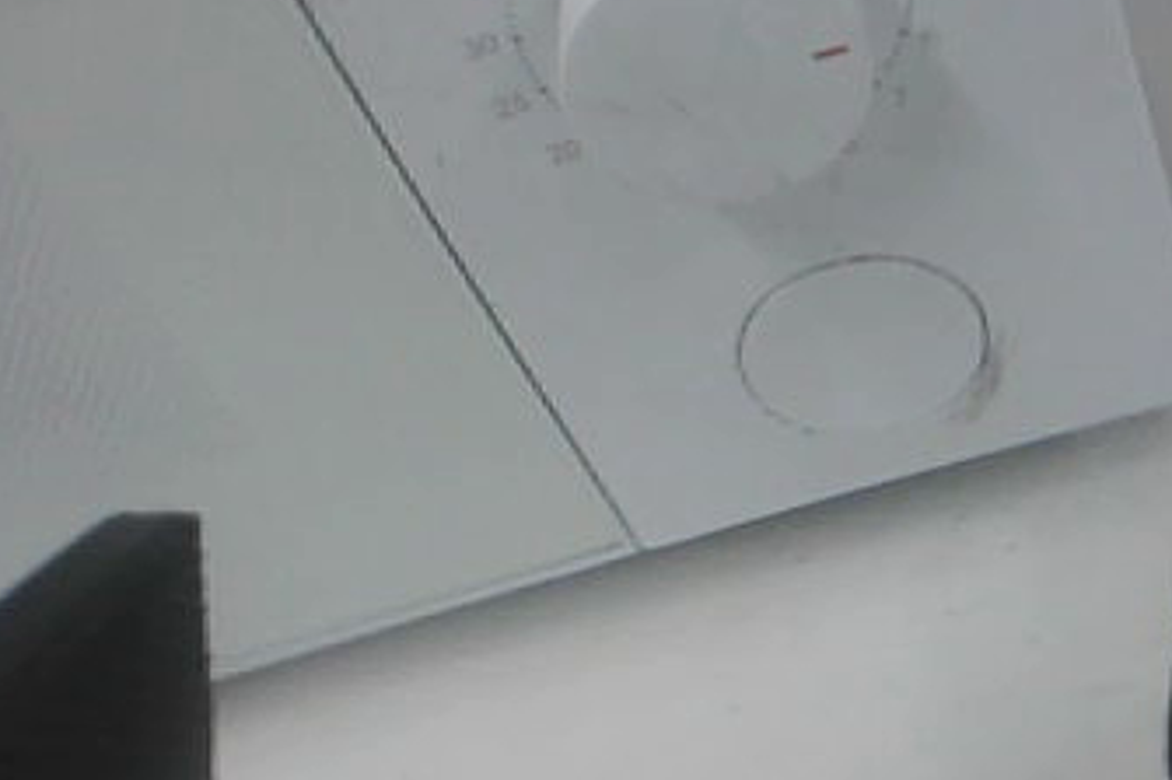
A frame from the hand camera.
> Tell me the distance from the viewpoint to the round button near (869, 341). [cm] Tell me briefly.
The range from the camera to the round button near (869, 341) is 24.8 cm.
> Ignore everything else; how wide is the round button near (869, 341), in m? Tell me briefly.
Edge to edge, the round button near (869, 341) spans 0.035 m.
